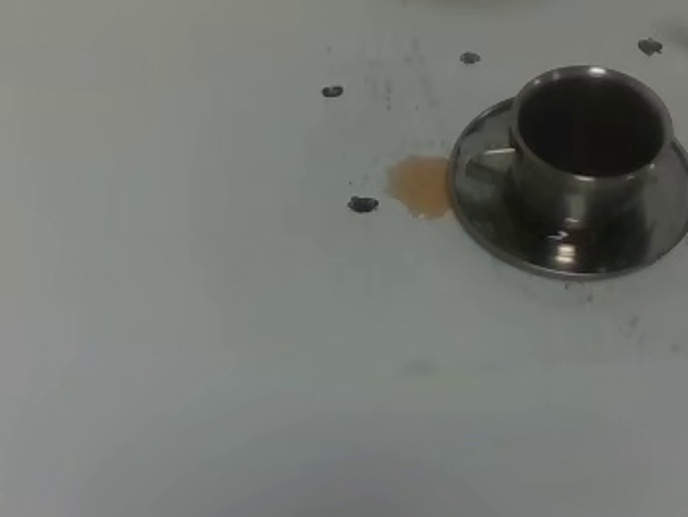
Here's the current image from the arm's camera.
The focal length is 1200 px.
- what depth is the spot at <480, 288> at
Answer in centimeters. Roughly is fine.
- The spot at <480, 288> sits about 43 centimeters away.
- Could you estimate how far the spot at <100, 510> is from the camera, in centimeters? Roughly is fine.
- About 37 centimeters from the camera.
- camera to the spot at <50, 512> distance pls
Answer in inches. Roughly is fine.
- Around 15 inches.
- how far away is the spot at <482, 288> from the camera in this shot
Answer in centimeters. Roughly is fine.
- 43 centimeters from the camera.
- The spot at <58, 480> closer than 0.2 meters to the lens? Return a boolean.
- false
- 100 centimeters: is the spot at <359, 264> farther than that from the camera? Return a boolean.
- false
